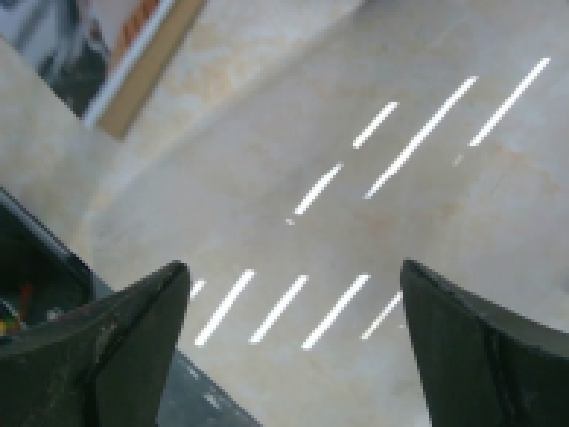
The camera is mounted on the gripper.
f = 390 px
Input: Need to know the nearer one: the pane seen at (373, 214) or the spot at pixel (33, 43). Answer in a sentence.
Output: Pretty sure it's the pane seen at (373, 214).
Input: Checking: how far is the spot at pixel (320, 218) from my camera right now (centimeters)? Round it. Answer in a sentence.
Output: The depth is 29 cm.
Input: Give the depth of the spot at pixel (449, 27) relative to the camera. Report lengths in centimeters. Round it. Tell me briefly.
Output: Depth: 26 cm.
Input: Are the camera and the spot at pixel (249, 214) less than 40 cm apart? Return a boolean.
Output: true
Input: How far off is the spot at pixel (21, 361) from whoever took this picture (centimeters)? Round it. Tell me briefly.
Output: About 6 cm.
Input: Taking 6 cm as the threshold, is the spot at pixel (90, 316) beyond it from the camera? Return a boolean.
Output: true
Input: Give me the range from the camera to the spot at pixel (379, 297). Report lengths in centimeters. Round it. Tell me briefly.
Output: About 26 cm.
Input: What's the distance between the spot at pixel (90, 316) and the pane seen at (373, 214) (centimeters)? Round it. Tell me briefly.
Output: Roughly 21 cm in a straight line.
